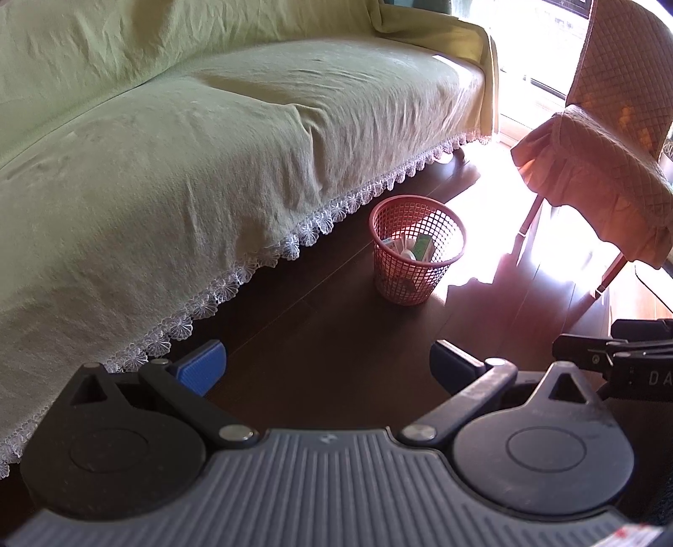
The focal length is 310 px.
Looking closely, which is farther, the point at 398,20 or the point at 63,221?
the point at 398,20

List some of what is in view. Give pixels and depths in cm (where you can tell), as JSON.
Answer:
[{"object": "red mesh basket", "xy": [414, 253]}, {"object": "chair", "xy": [605, 139]}, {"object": "sofa", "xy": [210, 139], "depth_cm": 41.0}, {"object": "dark floor", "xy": [319, 337], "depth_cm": 63.9}]

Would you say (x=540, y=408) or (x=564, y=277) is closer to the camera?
(x=540, y=408)

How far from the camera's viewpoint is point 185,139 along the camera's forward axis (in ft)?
1.336

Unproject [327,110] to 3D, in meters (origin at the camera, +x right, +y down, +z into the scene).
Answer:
(-0.004, -0.290, 0.508)

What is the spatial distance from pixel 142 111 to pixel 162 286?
361 mm

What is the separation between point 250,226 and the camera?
48.0cm

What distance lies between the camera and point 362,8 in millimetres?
978

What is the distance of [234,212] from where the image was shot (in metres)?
0.443

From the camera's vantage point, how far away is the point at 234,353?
0.624 meters

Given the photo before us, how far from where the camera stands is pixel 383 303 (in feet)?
2.236

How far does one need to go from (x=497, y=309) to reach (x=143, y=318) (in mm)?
748

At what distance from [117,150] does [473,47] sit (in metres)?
1.216

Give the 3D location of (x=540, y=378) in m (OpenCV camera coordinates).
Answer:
(0.066, 0.033, 0.078)

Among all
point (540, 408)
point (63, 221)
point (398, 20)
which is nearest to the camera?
point (540, 408)

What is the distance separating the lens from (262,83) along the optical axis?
1.847ft

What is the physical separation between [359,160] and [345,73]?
0.203m

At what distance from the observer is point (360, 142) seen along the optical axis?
23.31 inches
